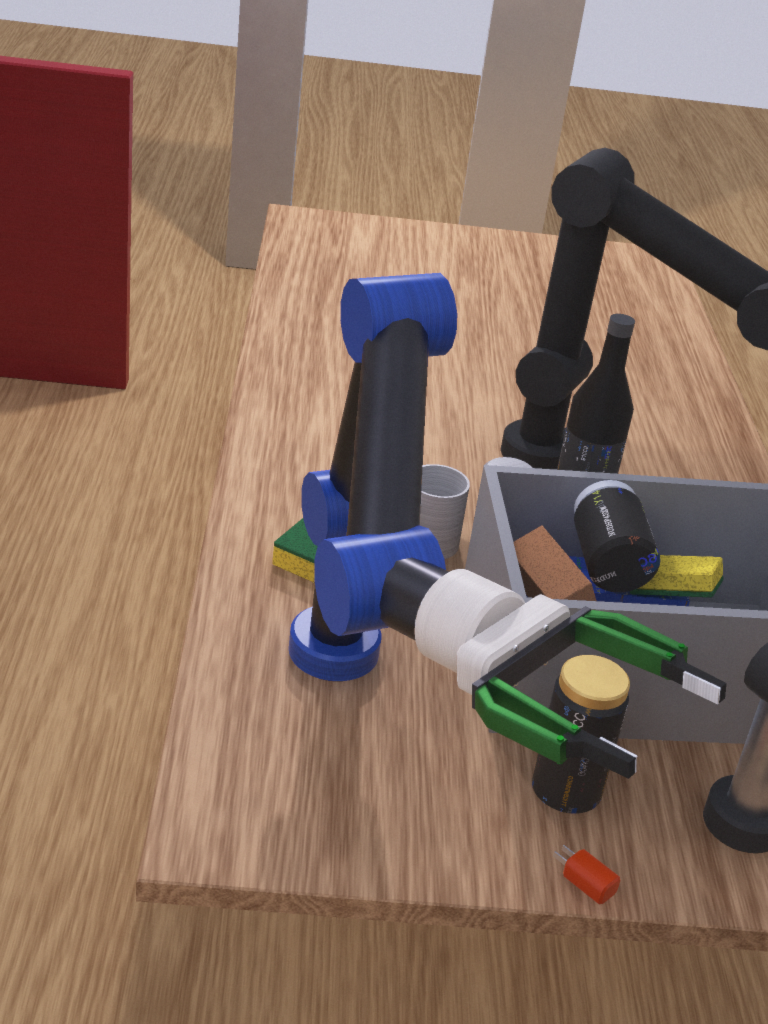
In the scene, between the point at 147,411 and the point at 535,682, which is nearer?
the point at 535,682

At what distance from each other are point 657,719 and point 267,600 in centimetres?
46.1

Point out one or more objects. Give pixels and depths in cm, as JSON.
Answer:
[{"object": "charger", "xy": [589, 874], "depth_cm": 128.1}, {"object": "jar", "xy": [598, 713], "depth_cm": 130.1}]

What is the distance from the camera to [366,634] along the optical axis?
1520 mm

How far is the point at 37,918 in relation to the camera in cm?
195.6

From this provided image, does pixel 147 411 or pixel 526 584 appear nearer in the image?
pixel 526 584

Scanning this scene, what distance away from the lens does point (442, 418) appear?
2010mm

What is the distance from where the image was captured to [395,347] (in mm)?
1205

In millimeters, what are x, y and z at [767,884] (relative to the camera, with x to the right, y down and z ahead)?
(367, 356, 1329)

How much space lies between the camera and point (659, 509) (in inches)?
63.68

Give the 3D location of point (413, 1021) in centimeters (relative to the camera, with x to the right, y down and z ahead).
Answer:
(4.0, 69.1, 188.6)

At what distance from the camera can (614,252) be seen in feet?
8.573

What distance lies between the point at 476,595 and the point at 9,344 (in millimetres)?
2367

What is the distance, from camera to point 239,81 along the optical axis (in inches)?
140.29

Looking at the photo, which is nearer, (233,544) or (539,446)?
(233,544)

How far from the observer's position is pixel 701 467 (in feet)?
6.489

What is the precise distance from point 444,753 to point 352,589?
1.402 ft

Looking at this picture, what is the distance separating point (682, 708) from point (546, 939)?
70.9 cm
